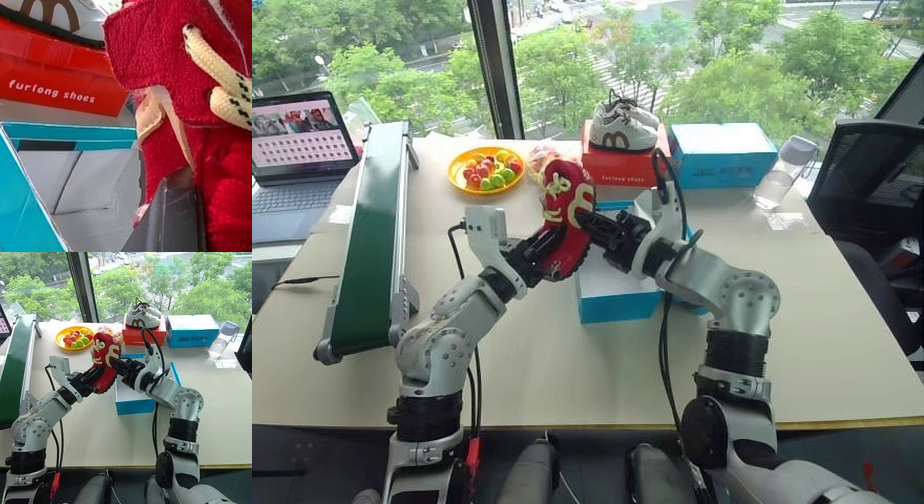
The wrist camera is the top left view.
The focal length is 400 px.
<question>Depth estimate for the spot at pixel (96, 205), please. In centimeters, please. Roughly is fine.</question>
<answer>40 cm</answer>
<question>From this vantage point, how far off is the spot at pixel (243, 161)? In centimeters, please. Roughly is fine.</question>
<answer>7 cm</answer>
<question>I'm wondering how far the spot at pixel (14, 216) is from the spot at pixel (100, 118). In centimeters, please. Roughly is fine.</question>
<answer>31 cm</answer>
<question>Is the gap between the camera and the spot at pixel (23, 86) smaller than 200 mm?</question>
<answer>no</answer>
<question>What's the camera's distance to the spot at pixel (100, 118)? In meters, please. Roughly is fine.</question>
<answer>0.56 m</answer>
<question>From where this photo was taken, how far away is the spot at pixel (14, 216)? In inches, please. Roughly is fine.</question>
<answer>10 in</answer>
